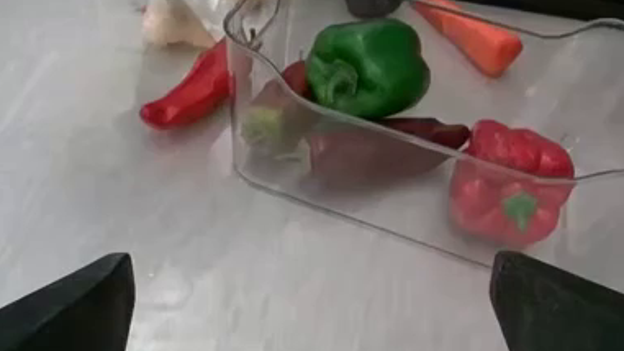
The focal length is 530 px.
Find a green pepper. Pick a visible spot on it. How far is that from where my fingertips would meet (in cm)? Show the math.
Where the fingertips would meet: pixel (313, 280), depth ≈ 11.0 cm
Green pepper: pixel (366, 68), depth ≈ 33.3 cm
Forward = object depth − fingertip depth = 33.3 − 11.0 = 22.3 cm
Right of the fingertips ≈ 5.4 cm
Down from the fingertips ≈ -9.4 cm
Total distance = √(forward² + right² + down²) = √(22.3² + 5.4² + (-9.4)²) = 24.8 cm
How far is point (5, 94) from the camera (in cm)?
40.3
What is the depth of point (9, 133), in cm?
37.4
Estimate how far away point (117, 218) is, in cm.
33.2
